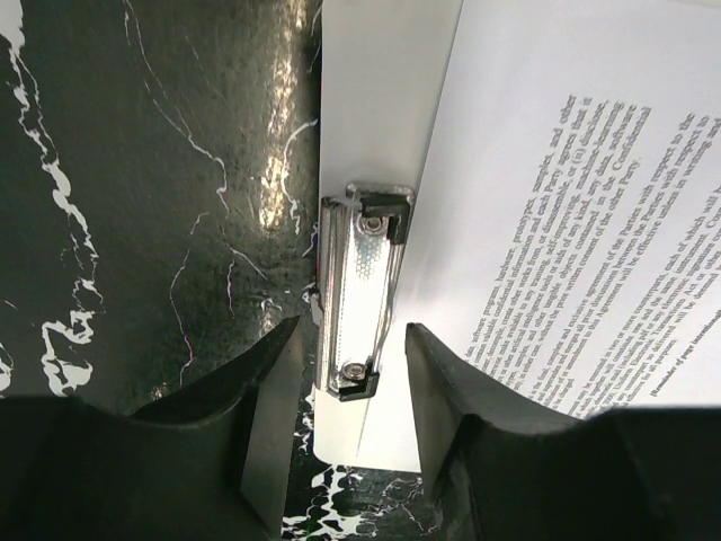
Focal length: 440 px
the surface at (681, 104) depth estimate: 123 mm
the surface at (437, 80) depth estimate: 123 mm
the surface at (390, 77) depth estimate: 123 mm
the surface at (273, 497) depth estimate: 91 mm
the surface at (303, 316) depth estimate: 177 mm
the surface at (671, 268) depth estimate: 155 mm
